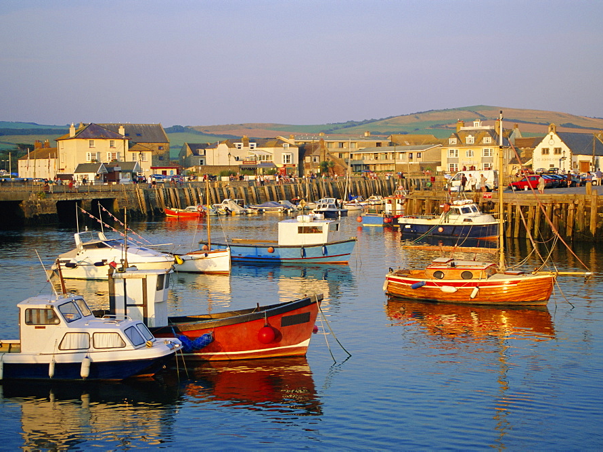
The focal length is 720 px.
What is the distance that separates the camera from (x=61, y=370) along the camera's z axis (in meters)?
20.5

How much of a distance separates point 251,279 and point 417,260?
11712 millimetres

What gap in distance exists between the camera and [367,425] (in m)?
18.2

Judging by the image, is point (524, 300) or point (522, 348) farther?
point (524, 300)

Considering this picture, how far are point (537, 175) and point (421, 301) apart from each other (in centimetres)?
4760

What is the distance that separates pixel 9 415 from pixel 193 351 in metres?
5.65

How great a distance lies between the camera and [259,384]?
69.9 ft

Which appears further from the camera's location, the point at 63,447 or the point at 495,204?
the point at 495,204

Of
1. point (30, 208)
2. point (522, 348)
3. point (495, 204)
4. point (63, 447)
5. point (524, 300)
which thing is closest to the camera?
point (63, 447)

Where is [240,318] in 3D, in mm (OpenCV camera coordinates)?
(-1896, 2875, 22360)

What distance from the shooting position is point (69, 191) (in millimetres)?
78449

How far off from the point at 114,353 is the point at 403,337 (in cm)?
1119

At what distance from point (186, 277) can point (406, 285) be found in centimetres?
1488

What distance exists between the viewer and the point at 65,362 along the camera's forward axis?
2041 centimetres

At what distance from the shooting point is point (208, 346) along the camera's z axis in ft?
74.3

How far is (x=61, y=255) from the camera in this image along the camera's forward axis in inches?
1645

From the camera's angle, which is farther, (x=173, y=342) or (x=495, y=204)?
(x=495, y=204)

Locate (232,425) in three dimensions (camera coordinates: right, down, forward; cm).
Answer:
(-177, 510, 1838)

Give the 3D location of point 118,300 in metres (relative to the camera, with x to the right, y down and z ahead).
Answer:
(-5.88, 2.41, 23.13)

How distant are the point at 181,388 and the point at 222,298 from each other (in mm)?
13684

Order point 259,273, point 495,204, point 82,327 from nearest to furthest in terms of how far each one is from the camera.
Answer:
point 82,327
point 259,273
point 495,204

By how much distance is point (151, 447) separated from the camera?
1724 cm

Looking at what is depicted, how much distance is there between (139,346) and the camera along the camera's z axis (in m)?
20.5
